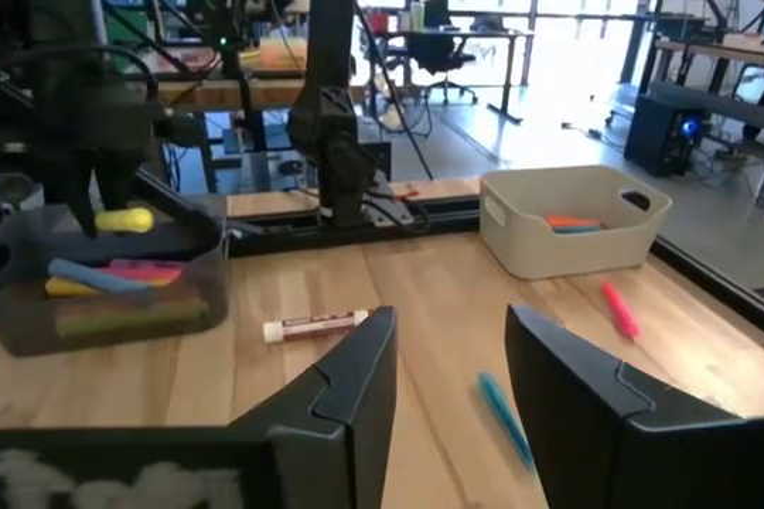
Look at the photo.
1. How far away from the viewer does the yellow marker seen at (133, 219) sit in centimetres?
40.2
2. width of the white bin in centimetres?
20.8
